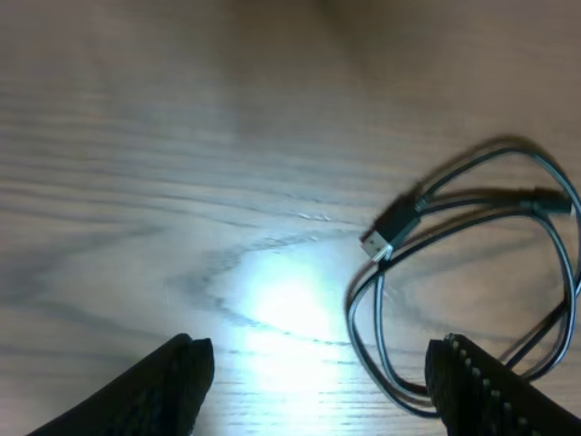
The depth at the point at (x=335, y=304) is 0.227m.
The depth at the point at (x=131, y=325) is 0.224m.
Of the pair the point at (x=96, y=130) and the point at (x=523, y=368), the one farther out is the point at (x=523, y=368).
